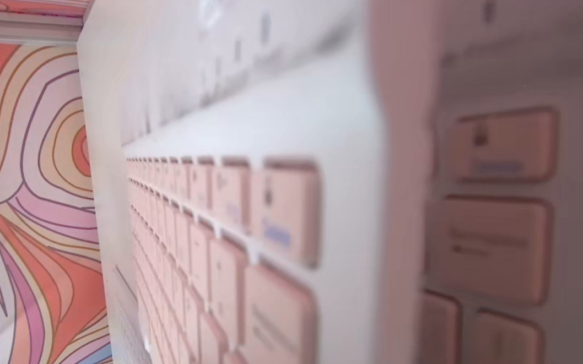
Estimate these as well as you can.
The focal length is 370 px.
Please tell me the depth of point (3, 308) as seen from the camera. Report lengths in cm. 54.5cm.
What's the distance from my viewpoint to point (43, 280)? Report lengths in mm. 580mm.
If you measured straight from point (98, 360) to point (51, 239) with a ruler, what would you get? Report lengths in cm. 25.1cm.
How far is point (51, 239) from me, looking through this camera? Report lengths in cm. 58.4cm.
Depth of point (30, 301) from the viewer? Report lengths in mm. 568mm.
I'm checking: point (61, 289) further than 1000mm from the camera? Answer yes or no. No.
